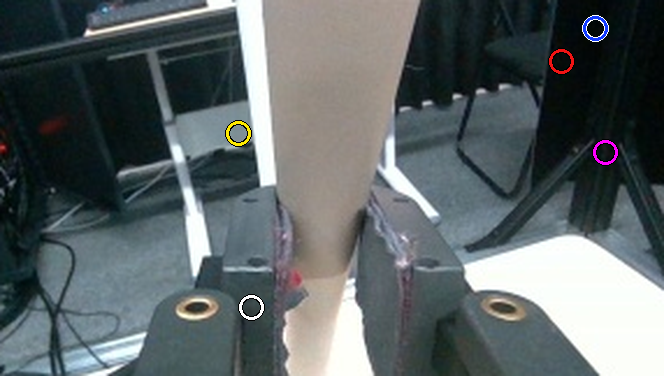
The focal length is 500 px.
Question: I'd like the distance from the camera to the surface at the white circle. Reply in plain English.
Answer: Seen from the camera, the surface at the white circle lies at a depth of 3.0 in.

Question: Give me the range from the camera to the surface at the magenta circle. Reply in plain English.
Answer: The camera is separated from the surface at the magenta circle by 57.2 in.

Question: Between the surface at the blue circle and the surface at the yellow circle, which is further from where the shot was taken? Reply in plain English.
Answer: Between the surface at the yellow circle and the surface at the blue circle, the object deeper in the scene is the surface at the yellow circle.

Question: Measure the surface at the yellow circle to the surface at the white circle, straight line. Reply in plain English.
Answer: The 3D distance between the surface at the yellow circle and the surface at the white circle comes to 60.9 in.

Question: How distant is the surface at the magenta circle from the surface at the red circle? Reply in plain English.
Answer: The vector from the surface at the red circle to the surface at the magenta circle has a length of 10.8 in.

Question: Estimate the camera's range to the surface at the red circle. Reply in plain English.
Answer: The picture puts the surface at the red circle at a depth of 55.4 in.

